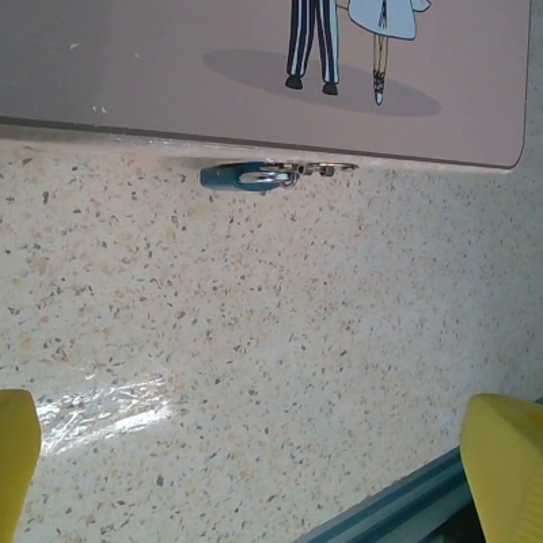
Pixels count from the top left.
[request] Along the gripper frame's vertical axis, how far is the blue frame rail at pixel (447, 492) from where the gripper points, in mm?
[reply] down by 281
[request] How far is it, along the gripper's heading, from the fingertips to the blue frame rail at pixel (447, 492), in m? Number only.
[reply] 0.192
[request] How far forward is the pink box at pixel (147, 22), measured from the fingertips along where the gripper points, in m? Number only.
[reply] 0.058
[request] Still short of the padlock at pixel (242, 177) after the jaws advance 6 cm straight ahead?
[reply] yes
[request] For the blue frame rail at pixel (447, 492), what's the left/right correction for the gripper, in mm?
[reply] right by 148
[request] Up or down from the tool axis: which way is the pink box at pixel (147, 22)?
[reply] up
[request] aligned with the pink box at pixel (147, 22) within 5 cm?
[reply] no
